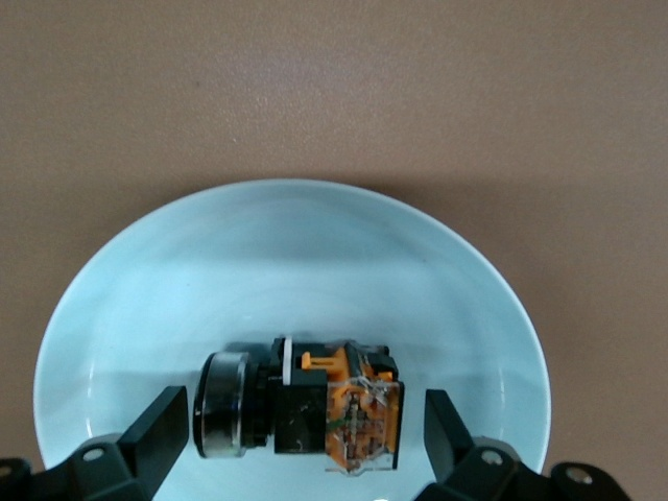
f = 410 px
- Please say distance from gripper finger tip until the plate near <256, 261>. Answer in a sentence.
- The plate near <256, 261> sits 6.2cm from the gripper's fingertips.
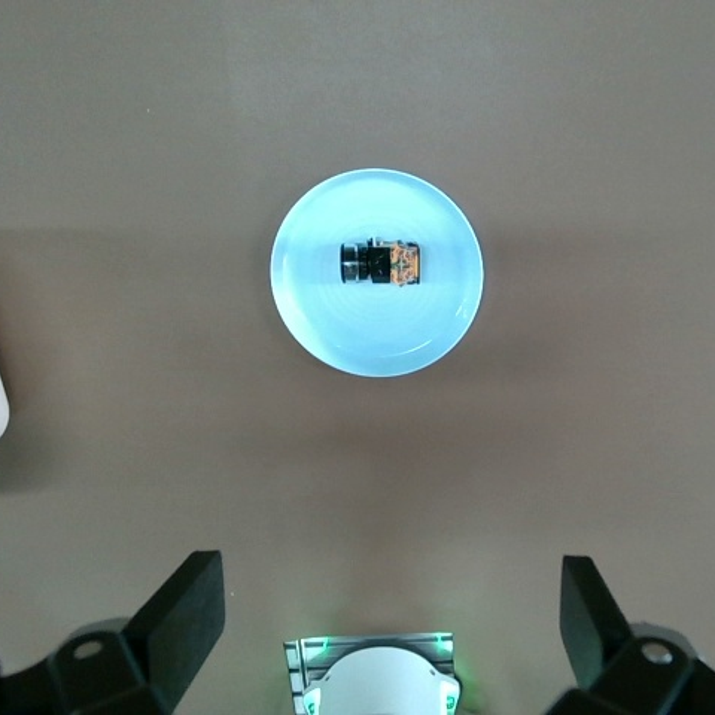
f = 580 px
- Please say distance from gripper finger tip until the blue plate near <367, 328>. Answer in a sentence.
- The blue plate near <367, 328> sits 38.5cm from the gripper's fingertips.
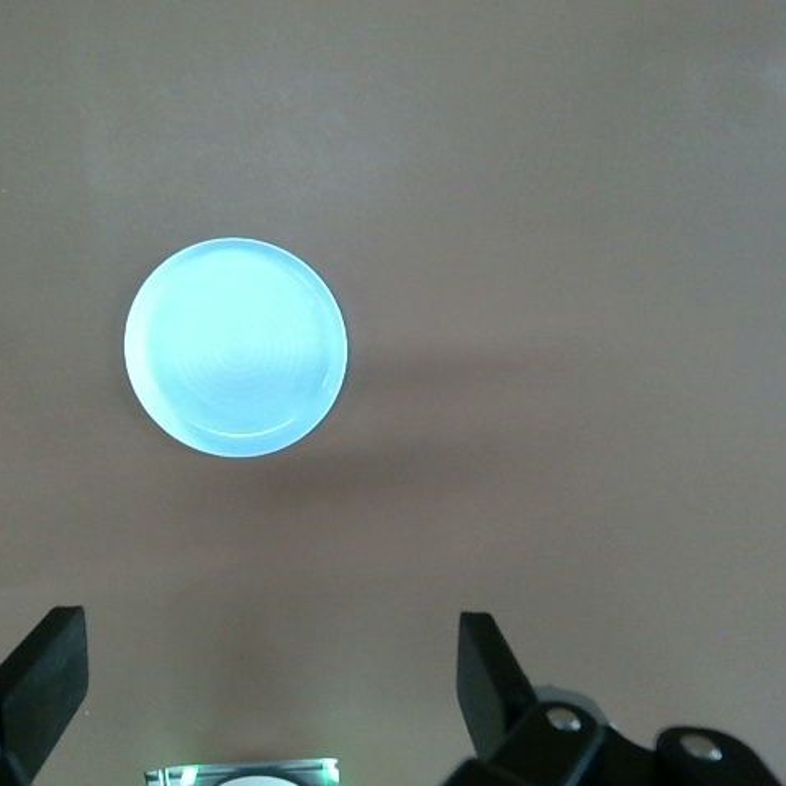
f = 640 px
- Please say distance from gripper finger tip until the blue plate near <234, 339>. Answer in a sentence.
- The blue plate near <234, 339> sits 39.5cm from the gripper's fingertips.
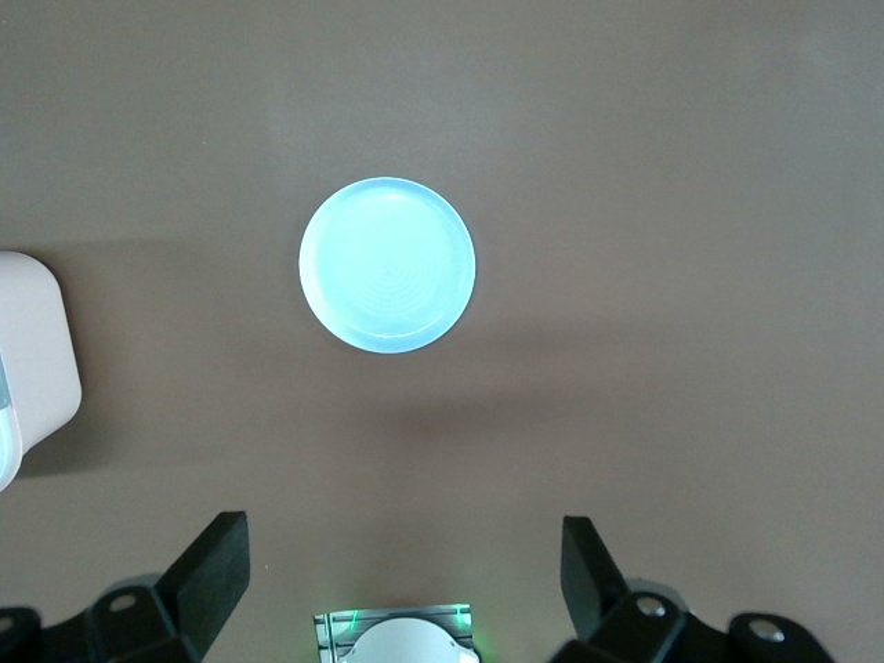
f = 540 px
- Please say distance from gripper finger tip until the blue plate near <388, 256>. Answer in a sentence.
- The blue plate near <388, 256> sits 43.6cm from the gripper's fingertips.
